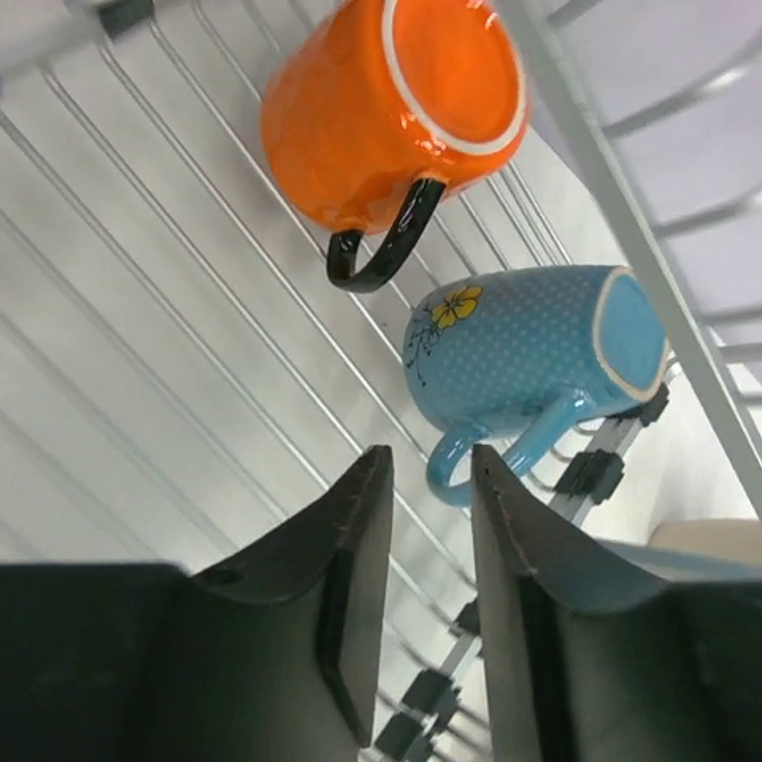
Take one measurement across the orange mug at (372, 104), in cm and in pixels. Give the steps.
Real span ≈ 8.0 cm
Edges: (308, 40), (458, 191)
Span in pixels = √((458 − 308)² + (191 − 40)²) = 213 px
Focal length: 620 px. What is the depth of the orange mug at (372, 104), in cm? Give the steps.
Distance = focal length × real span ÷ span in pixels = 620 × 8.0 ÷ 213 = 23.3 cm
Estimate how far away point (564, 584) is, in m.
0.07
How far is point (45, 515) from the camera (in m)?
0.22
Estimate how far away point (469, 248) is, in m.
0.37
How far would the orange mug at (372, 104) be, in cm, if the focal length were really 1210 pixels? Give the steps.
Distance = focal length × real span ÷ span in pixels = 1210 × 8.0 ÷ 213 = 45.4 cm
